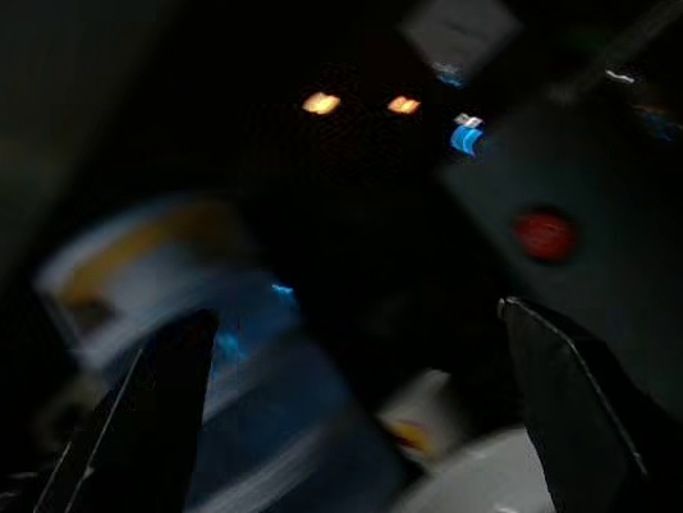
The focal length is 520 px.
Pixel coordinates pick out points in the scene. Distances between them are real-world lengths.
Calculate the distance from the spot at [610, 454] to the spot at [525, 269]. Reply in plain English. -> It's about 33.8 cm.
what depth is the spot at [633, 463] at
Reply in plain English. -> About 6.6 cm from the camera.
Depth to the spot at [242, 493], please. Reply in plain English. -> 50.5 cm, roughly.
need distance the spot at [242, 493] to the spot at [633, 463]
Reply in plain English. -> Straight line: 50.3 cm.
